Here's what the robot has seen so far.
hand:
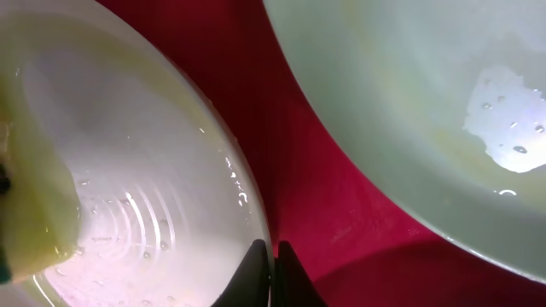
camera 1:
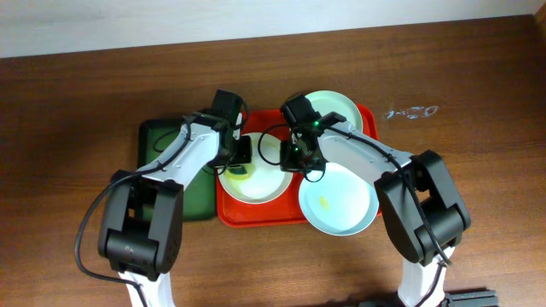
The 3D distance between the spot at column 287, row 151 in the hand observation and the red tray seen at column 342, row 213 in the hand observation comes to 3 cm.
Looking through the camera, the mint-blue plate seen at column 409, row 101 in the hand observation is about 7 cm away.
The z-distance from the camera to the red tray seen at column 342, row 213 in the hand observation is 9 cm.
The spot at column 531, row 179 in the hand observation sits 7 cm from the camera.
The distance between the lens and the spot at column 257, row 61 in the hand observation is 8 cm.
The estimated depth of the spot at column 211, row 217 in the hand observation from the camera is 10 cm.
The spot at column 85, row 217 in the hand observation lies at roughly 12 cm from the camera.
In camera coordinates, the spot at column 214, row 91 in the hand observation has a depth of 9 cm.
